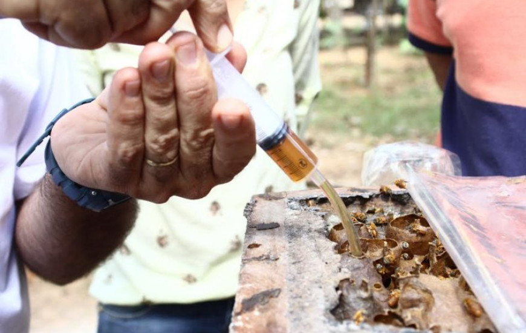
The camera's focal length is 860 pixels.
Operator: Depth of the syringe barrel at pixel column 248, row 96 from the viewer? A rough figure will do. Answer in a sentence.
Robot: The depth is 541 mm.
Operator: How do the spot at column 488, row 62 and the gold wedding ring at pixel column 161, row 163 compare, which is closer to the camera? Answer in a sentence.
Robot: The gold wedding ring at pixel column 161, row 163 is the nearer one.
Operator: What is the depth value of the wristwatch at pixel column 66, row 183? A rough figure will do. Tell me briefly.
Robot: About 619 mm.
